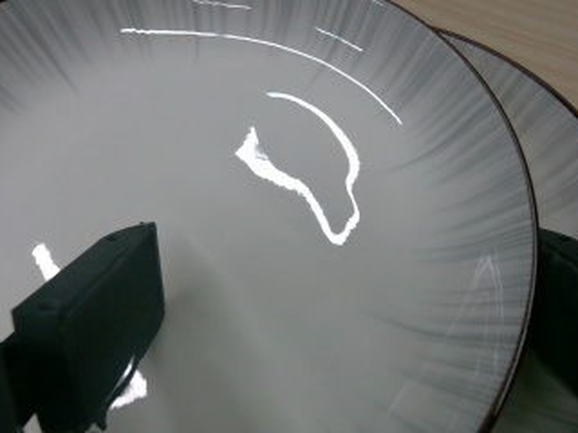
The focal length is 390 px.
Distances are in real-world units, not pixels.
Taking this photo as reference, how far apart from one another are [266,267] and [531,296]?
0.194 feet

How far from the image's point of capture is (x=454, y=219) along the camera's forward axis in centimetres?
9.4

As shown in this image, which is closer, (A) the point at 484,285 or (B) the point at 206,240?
(A) the point at 484,285

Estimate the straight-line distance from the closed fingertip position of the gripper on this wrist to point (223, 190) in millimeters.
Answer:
34

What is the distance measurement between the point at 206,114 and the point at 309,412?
4.03 inches

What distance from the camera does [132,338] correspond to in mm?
79

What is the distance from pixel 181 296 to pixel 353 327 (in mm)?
43

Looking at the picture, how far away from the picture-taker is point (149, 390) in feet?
0.288

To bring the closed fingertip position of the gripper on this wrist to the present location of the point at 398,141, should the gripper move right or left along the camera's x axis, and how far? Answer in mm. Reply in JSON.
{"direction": "right", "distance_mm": 22}

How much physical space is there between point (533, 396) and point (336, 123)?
9.1 cm

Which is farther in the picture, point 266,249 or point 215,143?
point 215,143

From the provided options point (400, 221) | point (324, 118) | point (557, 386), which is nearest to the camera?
point (557, 386)

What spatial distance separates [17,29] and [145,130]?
4.7 cm

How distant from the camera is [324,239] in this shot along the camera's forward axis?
10.3 cm

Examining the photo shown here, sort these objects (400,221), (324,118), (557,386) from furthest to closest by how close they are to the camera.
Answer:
(324,118) > (400,221) > (557,386)

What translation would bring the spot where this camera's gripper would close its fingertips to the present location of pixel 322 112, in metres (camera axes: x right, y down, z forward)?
(0.001, -0.042, 0.021)

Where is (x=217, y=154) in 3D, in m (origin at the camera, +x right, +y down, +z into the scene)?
(-0.023, -0.020, 0.129)

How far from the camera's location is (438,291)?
0.291 ft

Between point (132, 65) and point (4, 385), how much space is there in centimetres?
12.3

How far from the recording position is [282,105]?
0.457 feet

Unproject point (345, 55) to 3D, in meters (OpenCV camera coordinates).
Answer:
(0.019, -0.054, 0.131)

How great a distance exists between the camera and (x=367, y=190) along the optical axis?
0.363 ft

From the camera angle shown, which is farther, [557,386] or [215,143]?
[215,143]

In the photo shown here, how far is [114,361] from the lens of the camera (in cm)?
7.2

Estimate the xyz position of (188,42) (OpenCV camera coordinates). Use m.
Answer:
(-0.038, -0.066, 0.147)

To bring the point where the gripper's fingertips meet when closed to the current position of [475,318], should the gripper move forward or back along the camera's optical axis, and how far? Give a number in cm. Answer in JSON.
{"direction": "back", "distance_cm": 3.2}

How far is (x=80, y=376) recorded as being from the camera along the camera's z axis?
2.39 inches
